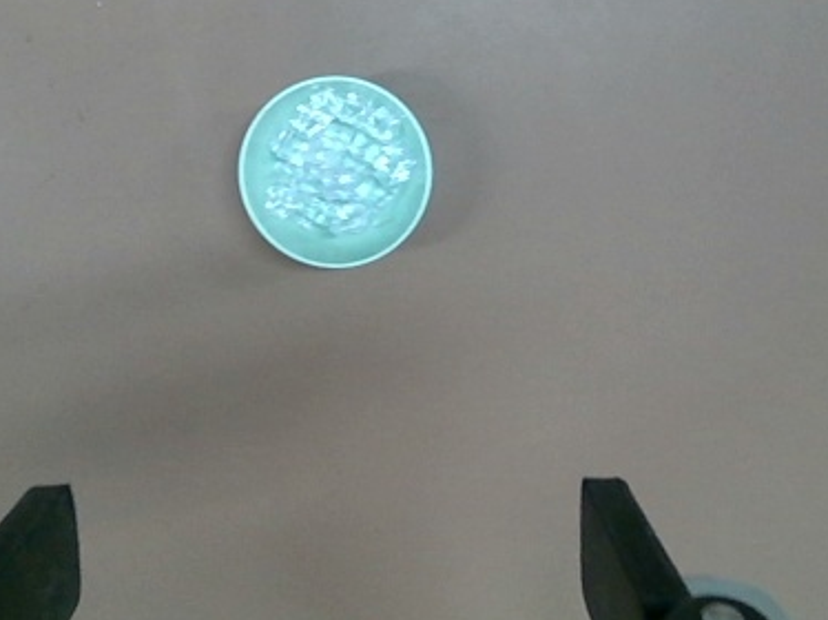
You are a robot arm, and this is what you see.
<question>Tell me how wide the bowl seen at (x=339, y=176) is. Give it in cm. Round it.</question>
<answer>14 centimetres</answer>
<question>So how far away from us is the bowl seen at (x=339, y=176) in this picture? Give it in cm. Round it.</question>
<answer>62 centimetres</answer>
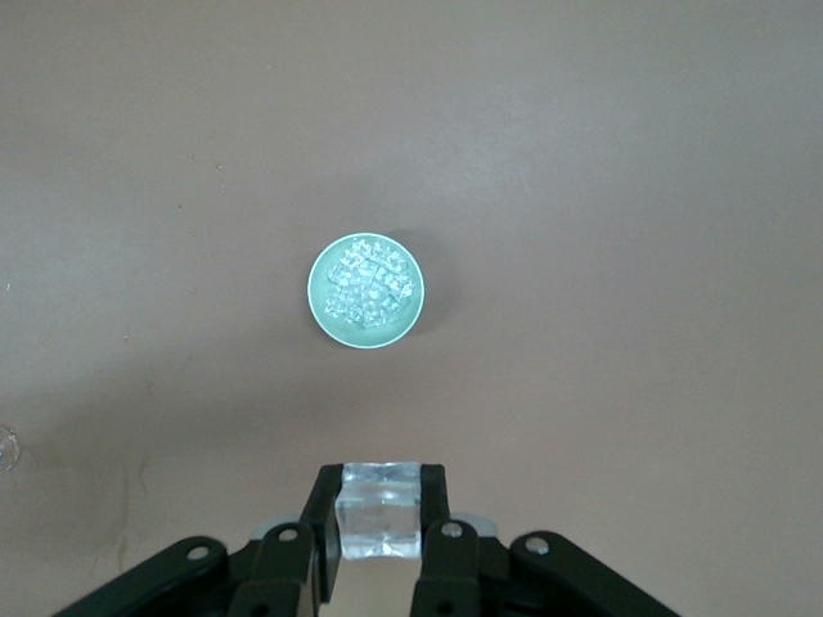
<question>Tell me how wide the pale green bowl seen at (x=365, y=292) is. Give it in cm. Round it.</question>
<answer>13 centimetres</answer>
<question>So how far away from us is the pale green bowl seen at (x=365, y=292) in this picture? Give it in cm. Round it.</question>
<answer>60 centimetres</answer>
